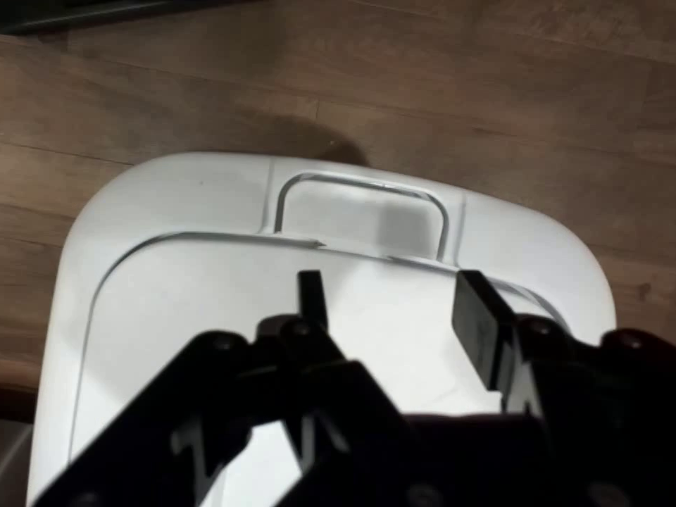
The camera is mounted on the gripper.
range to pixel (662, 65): 81.8 centimetres
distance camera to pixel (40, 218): 77.7 centimetres
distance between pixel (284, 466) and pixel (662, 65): 84.8 centimetres
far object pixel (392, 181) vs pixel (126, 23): Pixel (126, 23)
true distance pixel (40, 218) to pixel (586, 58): 86.9 centimetres
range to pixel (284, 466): 27.3 centimetres
